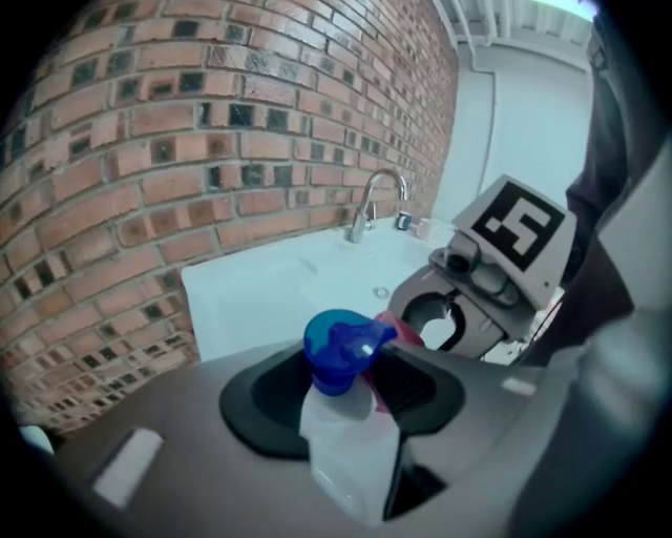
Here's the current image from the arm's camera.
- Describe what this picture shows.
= A wide-angle view from a gripper shows a bottle with a blue top in front of a white sink with a curved metal faucet, beside a brick wall.
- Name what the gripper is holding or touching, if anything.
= A whitish bottle with a blue top
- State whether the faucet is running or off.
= The faucet appears to be off, with no water visibly flowing.
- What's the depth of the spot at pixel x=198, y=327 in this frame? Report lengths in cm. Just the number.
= 19.8
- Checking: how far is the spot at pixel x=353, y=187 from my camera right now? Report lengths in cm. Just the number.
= 52.0
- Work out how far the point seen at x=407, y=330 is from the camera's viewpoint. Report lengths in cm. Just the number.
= 11.8
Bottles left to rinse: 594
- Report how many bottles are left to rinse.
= There are 594 bottles left to rinse.
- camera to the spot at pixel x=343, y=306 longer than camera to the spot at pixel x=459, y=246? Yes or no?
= yes
